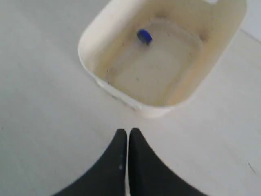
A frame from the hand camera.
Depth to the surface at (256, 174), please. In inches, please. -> About 14.1 inches.
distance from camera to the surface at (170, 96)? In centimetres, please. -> About 39.3 centimetres.
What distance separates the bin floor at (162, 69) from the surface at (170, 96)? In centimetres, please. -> About 5.8 centimetres.
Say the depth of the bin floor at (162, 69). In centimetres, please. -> About 40.9 centimetres.
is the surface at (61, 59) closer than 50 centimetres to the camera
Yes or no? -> Yes.
